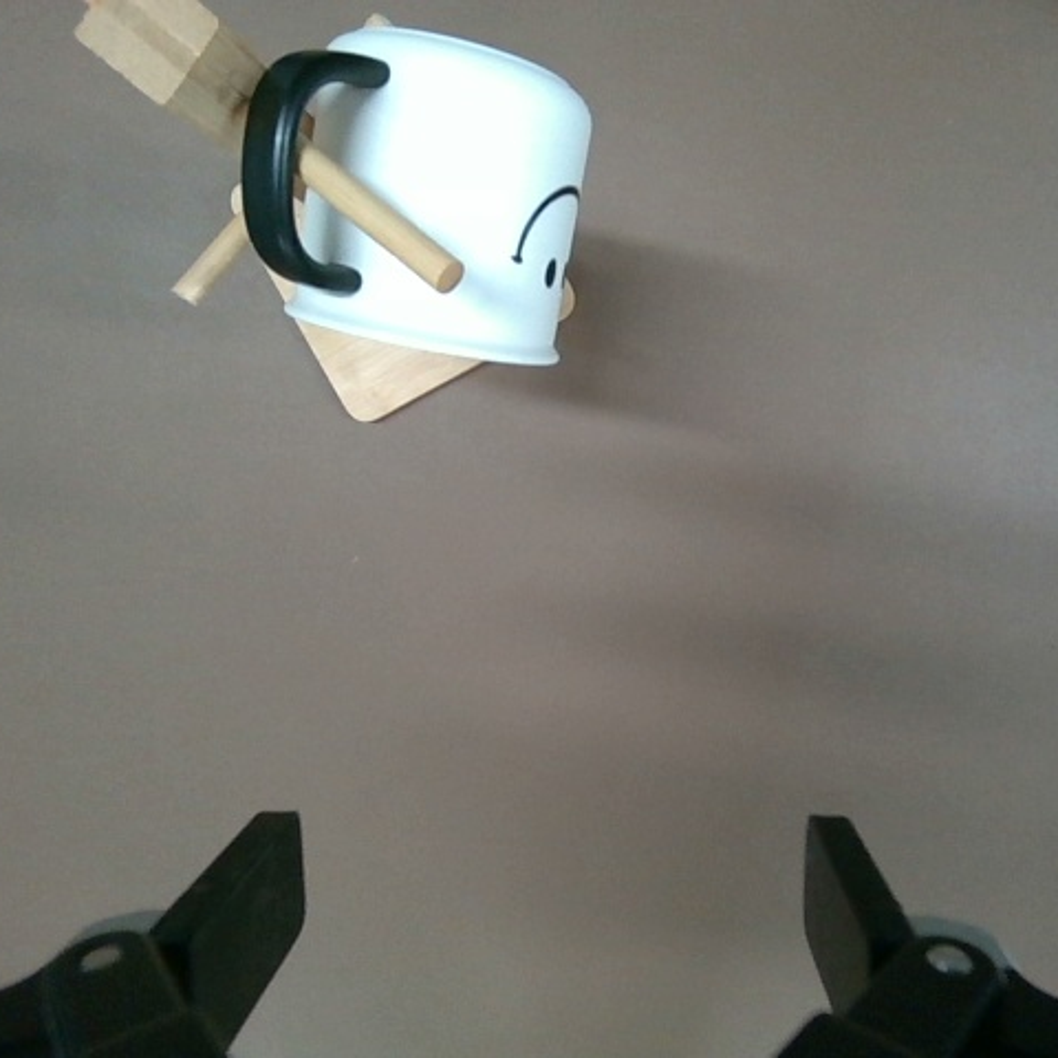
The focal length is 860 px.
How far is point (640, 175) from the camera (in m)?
0.533
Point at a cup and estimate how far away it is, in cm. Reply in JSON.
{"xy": [472, 137], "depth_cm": 23.6}
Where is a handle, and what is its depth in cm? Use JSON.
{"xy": [289, 82], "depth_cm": 21.6}
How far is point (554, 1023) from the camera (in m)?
0.628
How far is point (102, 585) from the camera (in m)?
0.561
